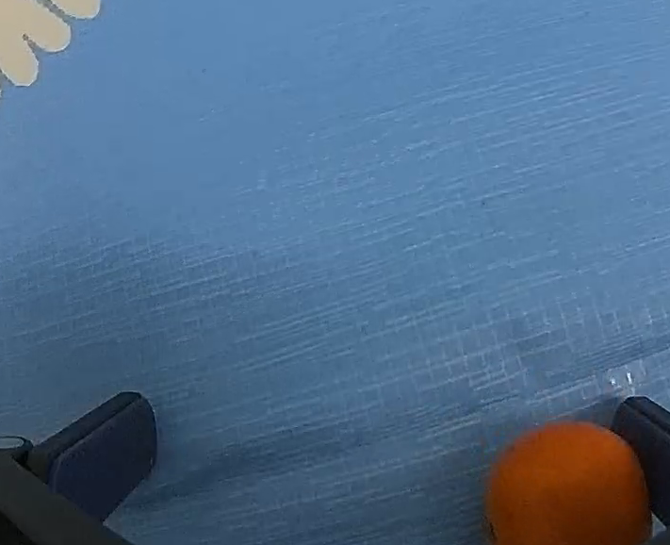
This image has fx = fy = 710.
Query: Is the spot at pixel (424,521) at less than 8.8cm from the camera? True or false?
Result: false
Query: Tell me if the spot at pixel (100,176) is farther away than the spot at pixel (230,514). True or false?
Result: true
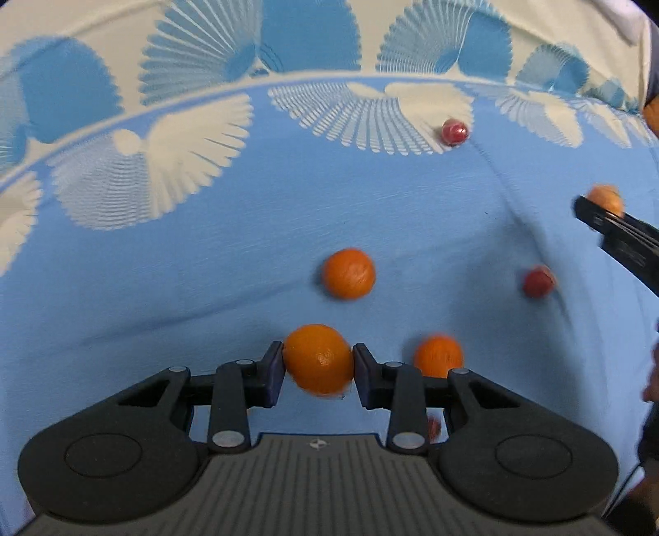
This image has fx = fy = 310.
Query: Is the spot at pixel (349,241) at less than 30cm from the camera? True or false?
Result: true
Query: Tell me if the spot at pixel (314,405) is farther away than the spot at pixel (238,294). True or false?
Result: false
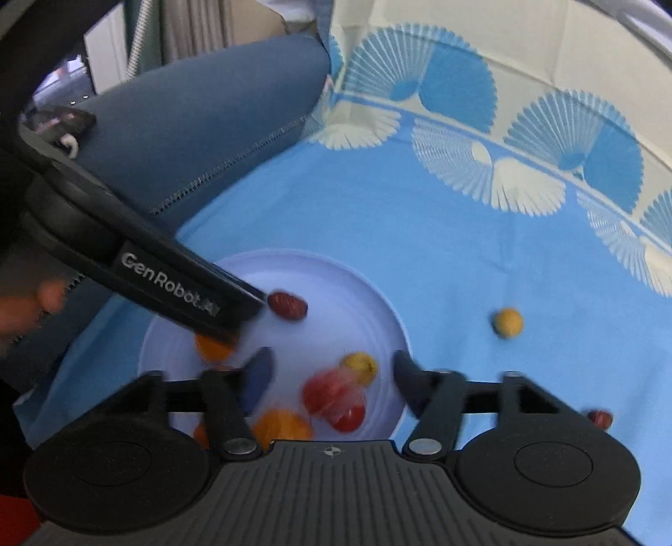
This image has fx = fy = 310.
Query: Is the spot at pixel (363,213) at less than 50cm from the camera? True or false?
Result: true
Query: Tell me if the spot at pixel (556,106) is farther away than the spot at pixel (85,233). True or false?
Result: true
